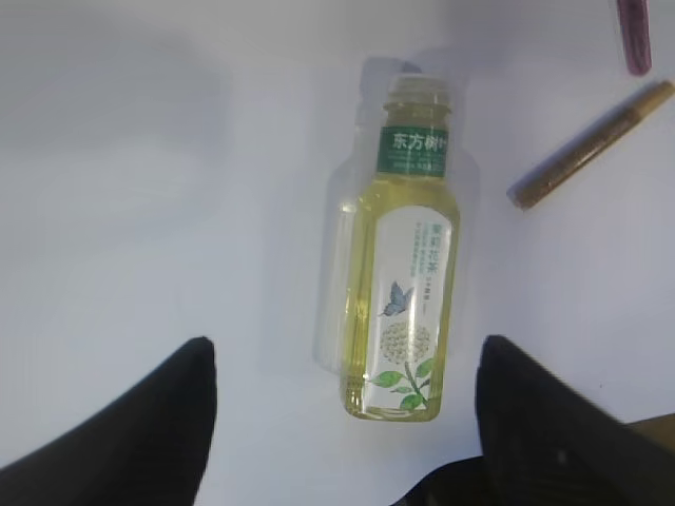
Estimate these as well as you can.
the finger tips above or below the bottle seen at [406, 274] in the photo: below
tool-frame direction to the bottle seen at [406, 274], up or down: down
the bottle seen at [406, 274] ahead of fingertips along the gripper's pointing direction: 16.1 cm
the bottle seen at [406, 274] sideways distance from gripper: 3.5 cm to the right
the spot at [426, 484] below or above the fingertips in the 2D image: below
